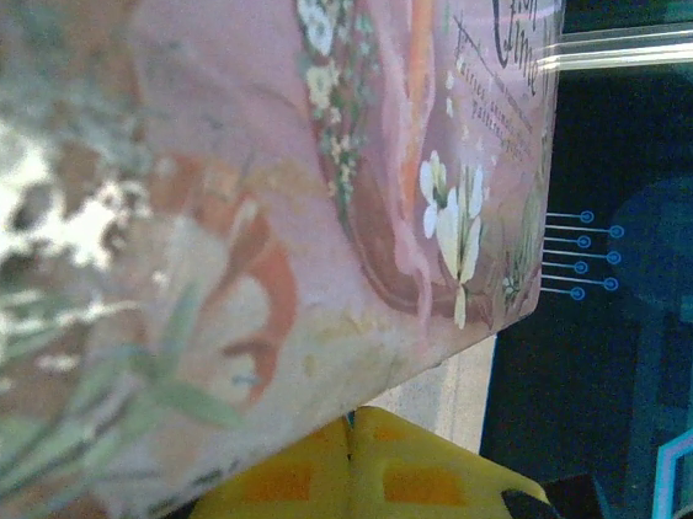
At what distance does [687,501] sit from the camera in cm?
56.0

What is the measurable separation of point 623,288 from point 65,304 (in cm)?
71.7

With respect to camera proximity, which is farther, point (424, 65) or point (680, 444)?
point (680, 444)

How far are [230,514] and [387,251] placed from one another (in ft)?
0.143

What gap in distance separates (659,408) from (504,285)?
59.7cm

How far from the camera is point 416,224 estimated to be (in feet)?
0.288

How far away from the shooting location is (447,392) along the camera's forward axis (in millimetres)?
437

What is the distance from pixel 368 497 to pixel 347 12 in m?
0.064

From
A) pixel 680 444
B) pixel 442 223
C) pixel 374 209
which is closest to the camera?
pixel 374 209

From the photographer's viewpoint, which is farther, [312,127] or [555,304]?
[555,304]

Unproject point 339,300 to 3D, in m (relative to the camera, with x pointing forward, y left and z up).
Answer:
(0.068, 0.001, -0.006)

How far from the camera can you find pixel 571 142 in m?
0.711

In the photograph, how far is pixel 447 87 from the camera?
0.312ft

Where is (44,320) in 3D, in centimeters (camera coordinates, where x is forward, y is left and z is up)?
(3.8, 2.4, -0.5)

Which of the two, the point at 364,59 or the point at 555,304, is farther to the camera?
the point at 555,304

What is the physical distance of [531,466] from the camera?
63.6 centimetres

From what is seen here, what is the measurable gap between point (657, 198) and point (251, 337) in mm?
737

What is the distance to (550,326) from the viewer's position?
66.6 centimetres

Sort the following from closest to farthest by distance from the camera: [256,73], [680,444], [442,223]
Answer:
[256,73], [442,223], [680,444]

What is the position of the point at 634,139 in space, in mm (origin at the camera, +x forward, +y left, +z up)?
(673, -408, 170)

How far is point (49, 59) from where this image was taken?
37mm

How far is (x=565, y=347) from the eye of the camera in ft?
2.137

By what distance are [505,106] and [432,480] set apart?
9.6cm
